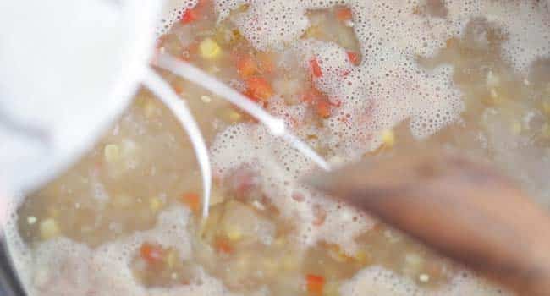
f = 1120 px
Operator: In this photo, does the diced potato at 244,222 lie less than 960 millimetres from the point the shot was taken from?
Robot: yes
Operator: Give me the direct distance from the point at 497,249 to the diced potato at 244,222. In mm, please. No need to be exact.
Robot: about 95 millimetres
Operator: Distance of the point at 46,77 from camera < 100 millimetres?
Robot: no
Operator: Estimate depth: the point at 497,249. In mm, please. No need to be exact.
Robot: about 373 millimetres
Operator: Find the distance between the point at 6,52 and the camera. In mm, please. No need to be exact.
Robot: about 291 millimetres
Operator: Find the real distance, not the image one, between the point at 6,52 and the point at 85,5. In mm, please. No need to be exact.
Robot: about 24 millimetres
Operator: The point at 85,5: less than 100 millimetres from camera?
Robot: no
